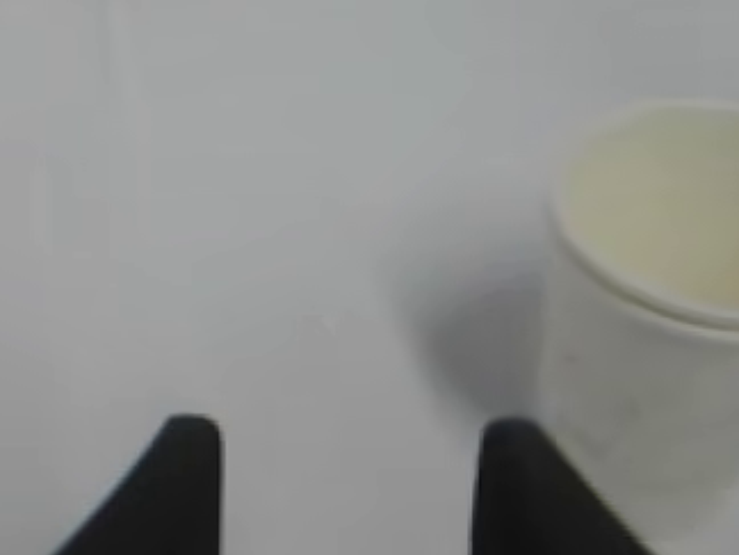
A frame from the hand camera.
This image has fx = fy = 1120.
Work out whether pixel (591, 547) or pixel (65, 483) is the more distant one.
pixel (65, 483)
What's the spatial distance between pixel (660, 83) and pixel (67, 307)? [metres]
approximately 0.233 metres
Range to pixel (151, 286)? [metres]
approximately 0.326 metres
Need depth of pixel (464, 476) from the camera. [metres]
approximately 0.282 metres
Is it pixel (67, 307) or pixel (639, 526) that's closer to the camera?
pixel (639, 526)
